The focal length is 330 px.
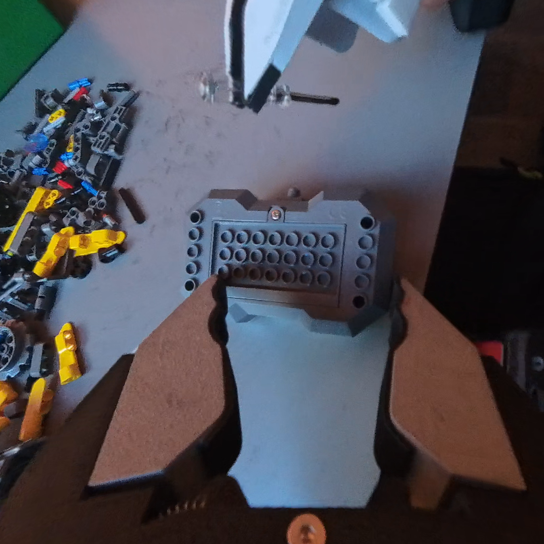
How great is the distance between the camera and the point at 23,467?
0.168 meters

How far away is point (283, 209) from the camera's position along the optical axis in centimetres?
14.6

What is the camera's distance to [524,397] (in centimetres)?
6.7

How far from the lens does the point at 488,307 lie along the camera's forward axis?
0.567 ft

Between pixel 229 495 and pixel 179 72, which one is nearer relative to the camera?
pixel 229 495

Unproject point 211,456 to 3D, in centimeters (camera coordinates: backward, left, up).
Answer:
(-6.6, 1.2, -3.9)

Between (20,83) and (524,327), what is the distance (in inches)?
16.44

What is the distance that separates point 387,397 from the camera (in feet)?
0.232

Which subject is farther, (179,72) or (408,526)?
(179,72)

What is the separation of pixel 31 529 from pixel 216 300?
72 mm

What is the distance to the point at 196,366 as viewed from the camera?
0.087 meters

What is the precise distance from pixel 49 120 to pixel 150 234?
139mm

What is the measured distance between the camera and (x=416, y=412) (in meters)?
0.067

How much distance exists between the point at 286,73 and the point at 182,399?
217 mm

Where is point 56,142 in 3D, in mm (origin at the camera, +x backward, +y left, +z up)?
(-272, 154, 90)

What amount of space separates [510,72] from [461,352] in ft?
3.614

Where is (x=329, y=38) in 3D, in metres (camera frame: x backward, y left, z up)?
(-0.157, -0.027, 0.102)

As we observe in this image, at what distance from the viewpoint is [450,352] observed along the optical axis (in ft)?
0.273

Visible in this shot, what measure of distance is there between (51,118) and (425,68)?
270mm

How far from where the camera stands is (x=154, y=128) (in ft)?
0.833
